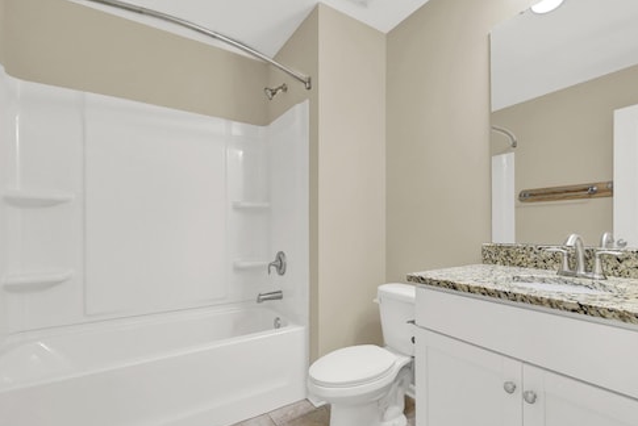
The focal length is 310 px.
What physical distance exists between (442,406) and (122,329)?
198 centimetres

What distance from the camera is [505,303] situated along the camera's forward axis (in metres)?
0.79

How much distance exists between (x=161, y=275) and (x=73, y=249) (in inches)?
19.1

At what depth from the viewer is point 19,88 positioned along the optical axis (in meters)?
2.03

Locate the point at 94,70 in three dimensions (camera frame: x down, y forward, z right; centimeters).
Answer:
(-88, 221, -137)

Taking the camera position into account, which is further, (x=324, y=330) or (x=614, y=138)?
(x=324, y=330)

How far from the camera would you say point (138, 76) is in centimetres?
233

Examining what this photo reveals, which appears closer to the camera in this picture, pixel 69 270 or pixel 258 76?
pixel 69 270

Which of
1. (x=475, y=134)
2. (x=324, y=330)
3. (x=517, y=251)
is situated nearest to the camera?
(x=517, y=251)

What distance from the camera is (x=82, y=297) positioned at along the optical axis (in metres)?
2.03

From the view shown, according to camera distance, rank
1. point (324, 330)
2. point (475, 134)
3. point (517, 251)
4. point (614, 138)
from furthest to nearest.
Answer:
point (324, 330) → point (475, 134) → point (517, 251) → point (614, 138)

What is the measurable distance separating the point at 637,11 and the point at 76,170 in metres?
2.81

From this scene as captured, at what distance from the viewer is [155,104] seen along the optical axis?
7.74 ft

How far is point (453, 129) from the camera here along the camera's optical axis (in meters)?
1.65

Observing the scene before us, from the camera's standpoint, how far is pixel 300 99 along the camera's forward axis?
2.12 meters

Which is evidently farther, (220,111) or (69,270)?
(220,111)

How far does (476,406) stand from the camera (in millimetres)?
845

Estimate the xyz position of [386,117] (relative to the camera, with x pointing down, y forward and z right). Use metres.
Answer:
(-0.64, 2.14, 0.48)

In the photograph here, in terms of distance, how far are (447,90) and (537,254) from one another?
39.7 inches

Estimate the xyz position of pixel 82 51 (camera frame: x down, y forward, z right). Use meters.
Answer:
(-0.97, 2.20, -1.42)

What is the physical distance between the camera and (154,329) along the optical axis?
2140 millimetres

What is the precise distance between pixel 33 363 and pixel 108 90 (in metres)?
1.65

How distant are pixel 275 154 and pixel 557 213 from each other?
1.89 m
